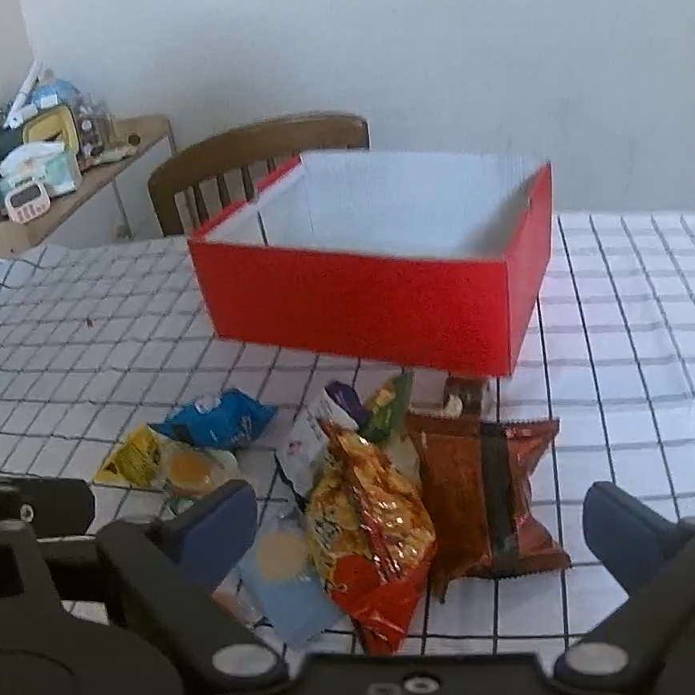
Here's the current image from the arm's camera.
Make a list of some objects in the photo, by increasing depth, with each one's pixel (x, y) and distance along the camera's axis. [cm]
1. brown snack bag: [476, 473], 30.9 cm
2. green snack packet: [388, 406], 35.8 cm
3. yellow snack packet: [136, 461], 37.9 cm
4. blue snack packet: [233, 420], 38.8 cm
5. red box: [437, 261], 39.8 cm
6. white cabinet: [100, 221], 96.1 cm
7. white cabinet: [131, 184], 106.8 cm
8. wooden chair: [270, 141], 109.2 cm

